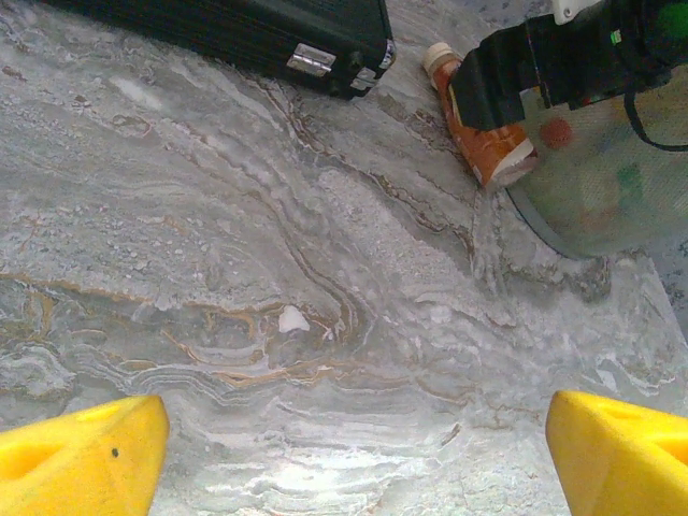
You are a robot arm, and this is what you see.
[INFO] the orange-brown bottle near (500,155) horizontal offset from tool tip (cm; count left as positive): -13.4
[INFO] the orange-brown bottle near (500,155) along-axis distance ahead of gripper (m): 0.323
